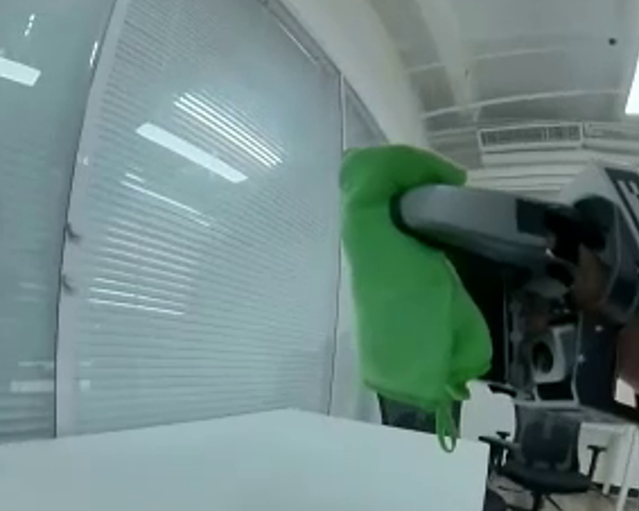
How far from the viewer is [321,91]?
1.461 m

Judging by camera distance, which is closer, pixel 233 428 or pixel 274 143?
pixel 233 428

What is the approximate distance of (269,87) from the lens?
1.141m

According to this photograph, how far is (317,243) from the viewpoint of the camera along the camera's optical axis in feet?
4.100

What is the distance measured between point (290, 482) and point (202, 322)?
1.576ft

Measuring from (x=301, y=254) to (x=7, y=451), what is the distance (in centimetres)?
97.6

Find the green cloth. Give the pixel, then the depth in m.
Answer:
(409, 295), 0.167 m

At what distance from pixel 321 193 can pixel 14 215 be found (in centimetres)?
102.2

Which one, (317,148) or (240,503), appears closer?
(240,503)

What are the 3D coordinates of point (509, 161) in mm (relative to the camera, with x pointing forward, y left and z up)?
(2825, -1522, 817)

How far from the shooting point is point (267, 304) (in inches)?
37.92

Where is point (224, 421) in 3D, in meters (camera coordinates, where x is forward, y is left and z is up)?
(0.683, 0.209, -0.372)

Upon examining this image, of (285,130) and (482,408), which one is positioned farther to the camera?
(482,408)

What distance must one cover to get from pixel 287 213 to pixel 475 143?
263.0 centimetres

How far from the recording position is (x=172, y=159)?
2.474 ft

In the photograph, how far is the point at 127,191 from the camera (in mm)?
637

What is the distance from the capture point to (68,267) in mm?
499

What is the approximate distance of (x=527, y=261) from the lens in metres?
0.181
